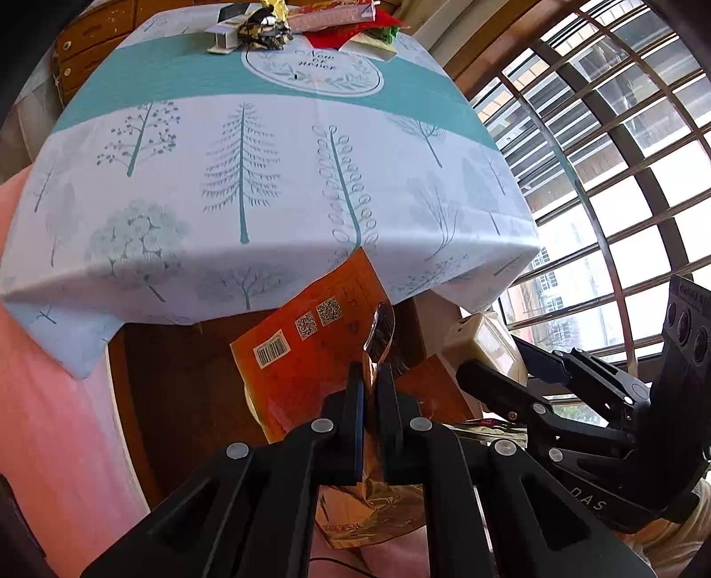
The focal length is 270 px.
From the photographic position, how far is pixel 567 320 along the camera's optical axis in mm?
591

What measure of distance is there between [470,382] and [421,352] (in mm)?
836

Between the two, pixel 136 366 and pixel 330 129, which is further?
pixel 136 366

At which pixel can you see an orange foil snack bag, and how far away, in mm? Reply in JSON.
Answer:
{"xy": [307, 351], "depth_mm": 132}

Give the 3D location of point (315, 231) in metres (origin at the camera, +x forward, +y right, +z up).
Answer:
(0.196, -0.039, 0.055)

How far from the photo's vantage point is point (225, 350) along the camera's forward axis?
0.74m

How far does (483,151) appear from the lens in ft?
1.22

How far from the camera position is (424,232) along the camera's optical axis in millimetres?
245

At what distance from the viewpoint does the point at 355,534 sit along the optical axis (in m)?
0.09

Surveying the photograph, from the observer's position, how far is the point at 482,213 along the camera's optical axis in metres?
0.30

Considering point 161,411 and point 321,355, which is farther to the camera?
point 161,411

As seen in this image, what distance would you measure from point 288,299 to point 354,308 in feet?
0.59

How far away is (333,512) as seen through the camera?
0.09 m

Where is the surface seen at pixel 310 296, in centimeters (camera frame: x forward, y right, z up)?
(14.3, -3.0, 0.5)

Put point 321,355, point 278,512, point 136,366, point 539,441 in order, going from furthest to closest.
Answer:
1. point 136,366
2. point 321,355
3. point 539,441
4. point 278,512

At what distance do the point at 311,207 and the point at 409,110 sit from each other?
257 millimetres

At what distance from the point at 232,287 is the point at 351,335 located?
0.15 metres

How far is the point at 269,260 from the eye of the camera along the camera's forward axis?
0.19 m
